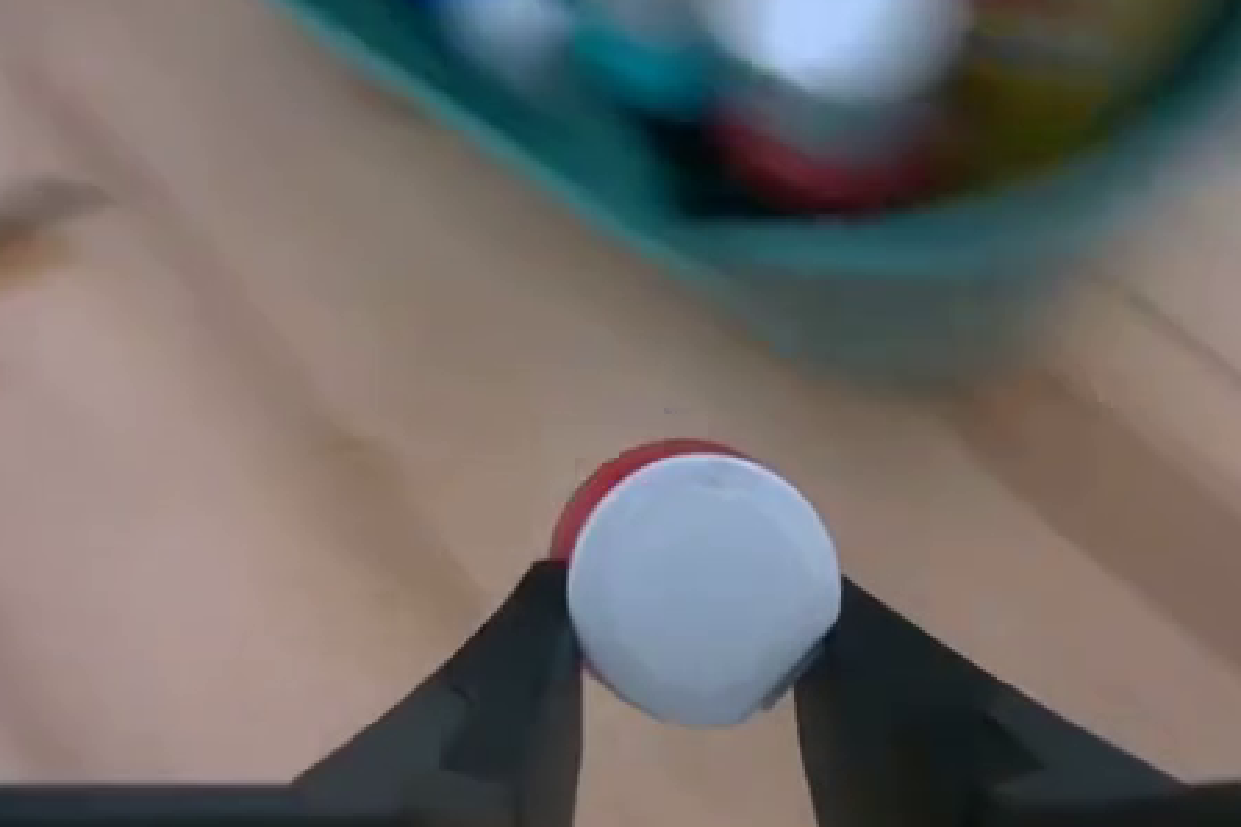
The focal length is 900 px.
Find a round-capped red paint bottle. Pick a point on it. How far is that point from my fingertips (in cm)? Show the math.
Where the fingertips would meet: at (698, 627), depth ~ 10.9 cm
Round-capped red paint bottle: at (698, 586), depth ~ 8.7 cm
Forward = object depth - fingertip depth = 8.7 - 10.9 = -2.2 cm
Right of the fingertips ~ -0.2 cm
Down from the fingertips ~ -0.8 cm
Distance = sqrt(forward**2 + right**2 + down**2) = sqrt((-2.2)**2 + (-0.2)**2 + (-0.8)**2) = 2.3 cm
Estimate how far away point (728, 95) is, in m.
0.15
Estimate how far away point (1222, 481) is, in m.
0.19
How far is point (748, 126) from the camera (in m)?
0.15
